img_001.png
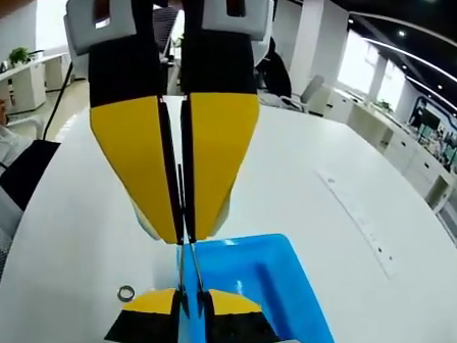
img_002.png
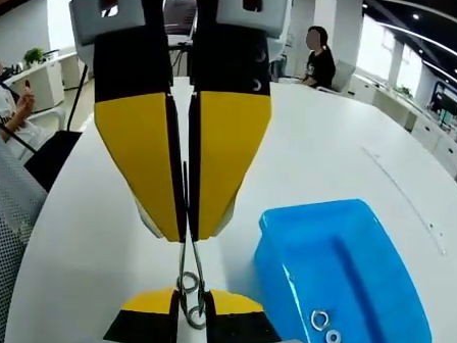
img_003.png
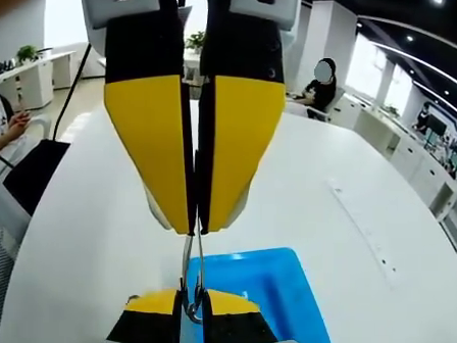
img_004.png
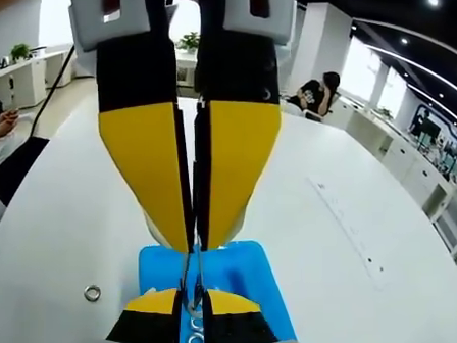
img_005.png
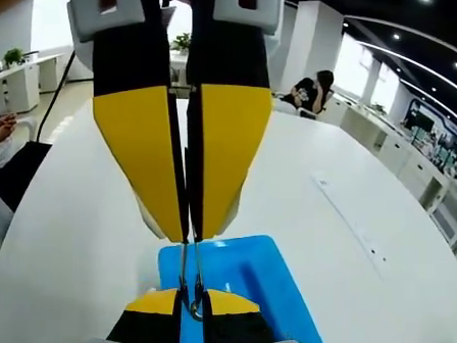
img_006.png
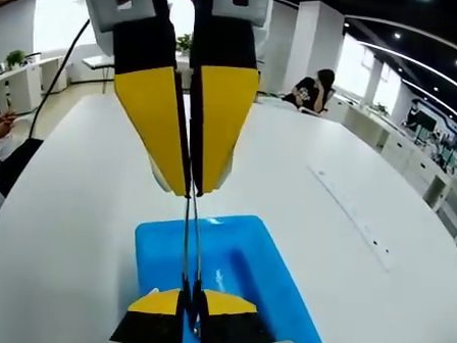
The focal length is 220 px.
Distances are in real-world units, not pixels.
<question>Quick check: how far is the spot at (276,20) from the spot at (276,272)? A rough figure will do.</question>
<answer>~4.90 metres</answer>
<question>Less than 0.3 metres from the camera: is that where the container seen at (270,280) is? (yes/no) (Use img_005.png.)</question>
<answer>Yes</answer>
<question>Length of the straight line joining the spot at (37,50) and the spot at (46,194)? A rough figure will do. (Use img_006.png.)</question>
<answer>~4.97 metres</answer>
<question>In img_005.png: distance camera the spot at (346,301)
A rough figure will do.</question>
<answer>~0.23 metres</answer>
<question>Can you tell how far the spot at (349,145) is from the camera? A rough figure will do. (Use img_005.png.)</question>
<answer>~0.81 metres</answer>
